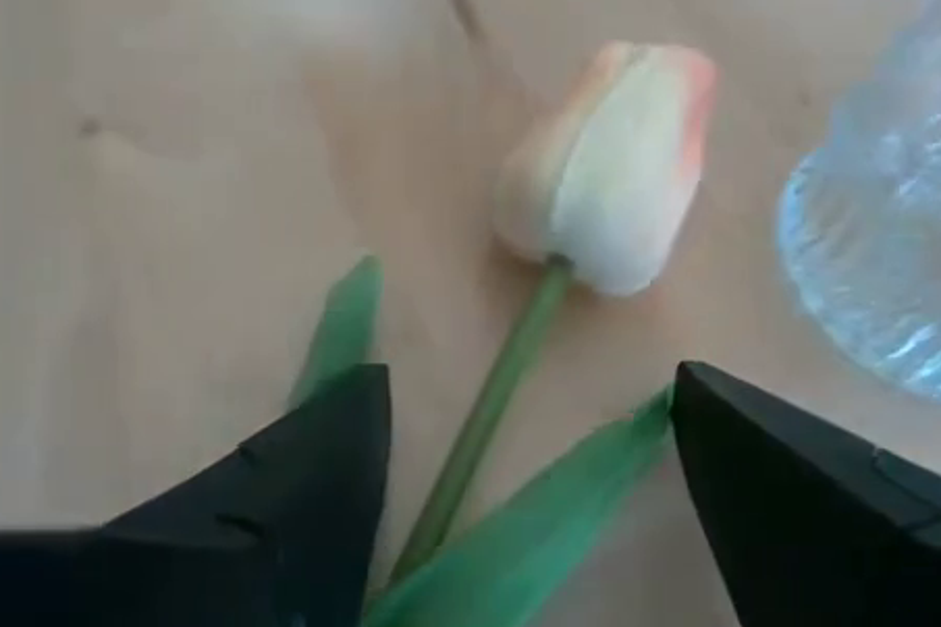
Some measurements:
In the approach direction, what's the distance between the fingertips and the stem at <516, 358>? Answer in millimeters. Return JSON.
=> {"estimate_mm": 14}
